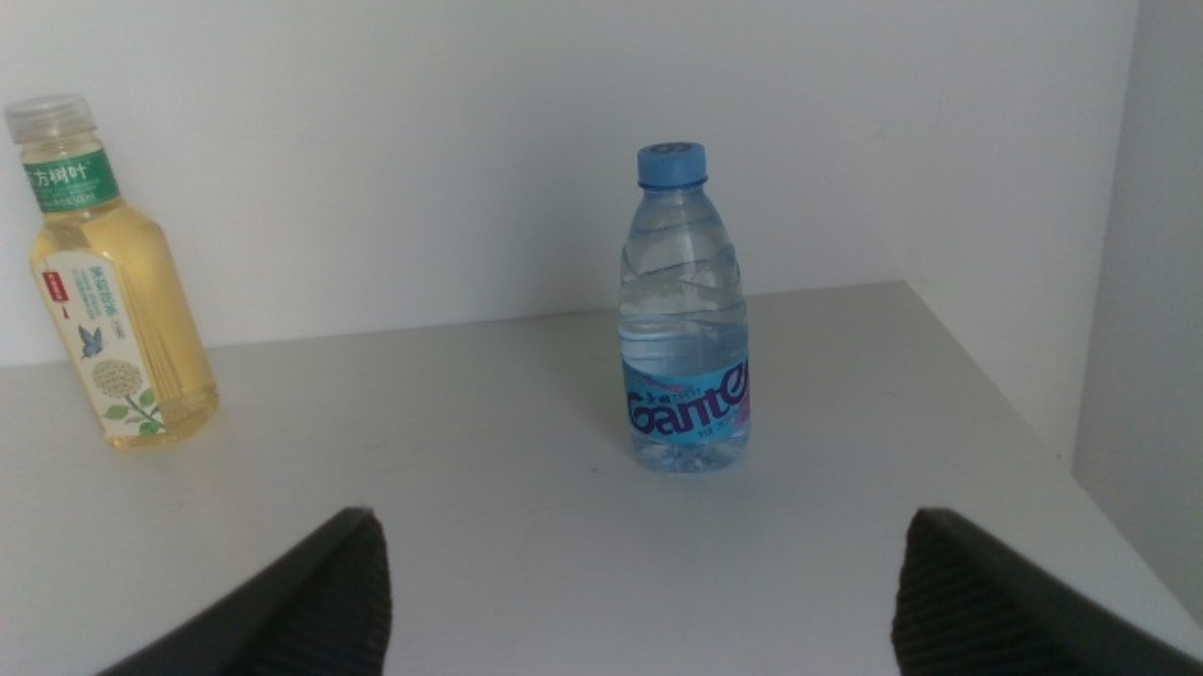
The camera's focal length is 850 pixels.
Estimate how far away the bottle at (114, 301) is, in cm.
47.9
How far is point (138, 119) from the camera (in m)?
0.580
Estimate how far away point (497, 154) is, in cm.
59.2
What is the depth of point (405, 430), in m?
0.505
